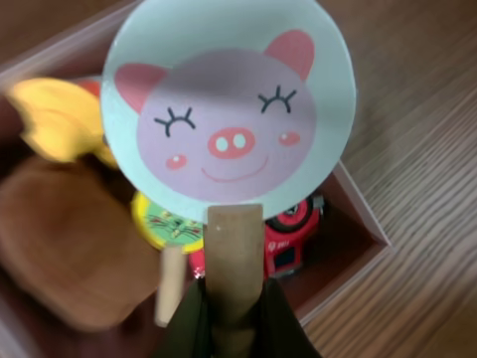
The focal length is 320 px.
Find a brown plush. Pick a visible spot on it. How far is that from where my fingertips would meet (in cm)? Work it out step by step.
Where the fingertips would meet: pixel (234, 294), depth ≈ 9.5 cm
Brown plush: pixel (74, 254), depth ≈ 16.6 cm
Forward = object depth - fingertip depth = 16.6 - 9.5 = 7.1 cm
Right of the fingertips ≈ -8.3 cm
Down from the fingertips ≈ 0.5 cm
Total distance = √(forward² + right² + down²) = √(7.1² + (-8.3)² + 0.5²) = 10.9 cm
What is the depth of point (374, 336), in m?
0.28
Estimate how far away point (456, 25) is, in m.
0.32
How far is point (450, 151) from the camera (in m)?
0.31
